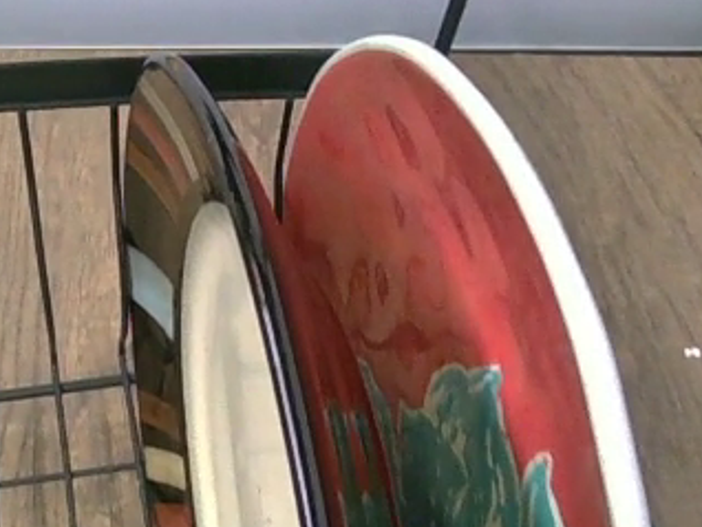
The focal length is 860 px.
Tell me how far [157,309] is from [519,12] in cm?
41.5

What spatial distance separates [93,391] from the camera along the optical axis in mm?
345

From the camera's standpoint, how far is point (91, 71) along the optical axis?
245 millimetres

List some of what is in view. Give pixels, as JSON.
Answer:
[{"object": "beige plate", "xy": [239, 503]}, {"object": "red plate", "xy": [449, 349]}]

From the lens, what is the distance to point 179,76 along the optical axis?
18.1 centimetres

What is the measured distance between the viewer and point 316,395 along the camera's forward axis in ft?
0.41

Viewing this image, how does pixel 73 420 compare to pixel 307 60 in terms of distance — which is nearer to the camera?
pixel 307 60

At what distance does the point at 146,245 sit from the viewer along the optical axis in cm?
25.7

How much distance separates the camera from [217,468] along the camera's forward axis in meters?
0.26

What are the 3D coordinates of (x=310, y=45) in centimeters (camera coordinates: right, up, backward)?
(-2.8, 14.4, -57.6)

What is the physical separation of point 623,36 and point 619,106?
0.13 m

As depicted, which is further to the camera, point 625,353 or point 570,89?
point 570,89

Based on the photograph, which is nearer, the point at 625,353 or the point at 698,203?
the point at 625,353

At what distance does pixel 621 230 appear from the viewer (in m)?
0.46

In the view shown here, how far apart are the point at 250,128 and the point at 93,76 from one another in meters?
0.20

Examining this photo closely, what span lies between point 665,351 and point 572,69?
0.20 meters

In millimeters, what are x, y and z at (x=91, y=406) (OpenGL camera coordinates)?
(-106, -59, -340)

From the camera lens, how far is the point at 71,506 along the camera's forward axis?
0.31 meters
